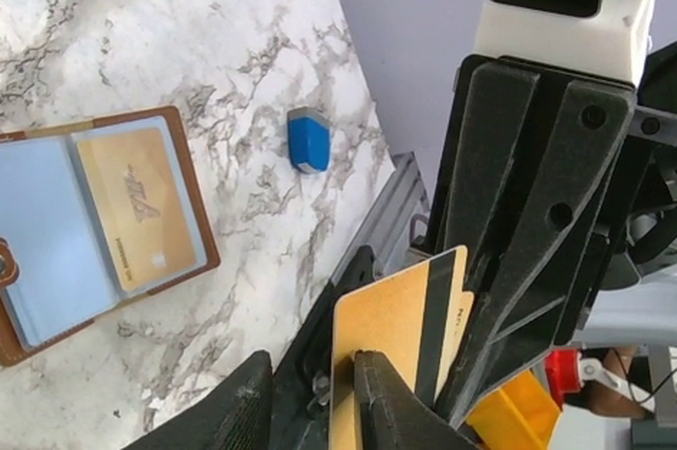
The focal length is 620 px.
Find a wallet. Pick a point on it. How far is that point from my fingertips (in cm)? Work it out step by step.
Where the fingertips would meet: pixel (312, 363), depth ≈ 14.9 cm
Wallet: pixel (69, 207), depth ≈ 32.1 cm
Ahead = object depth - fingertip depth = 32.1 - 14.9 = 17.2 cm
Right of the fingertips ≈ -13.4 cm
Down from the fingertips ≈ -5.9 cm
Straight-line distance = √(ahead² + right² + down²) = √(17.2² + (-13.4)² + (-5.9)²) = 22.6 cm
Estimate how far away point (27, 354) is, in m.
0.294
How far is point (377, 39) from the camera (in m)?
0.734
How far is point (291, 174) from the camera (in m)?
0.554
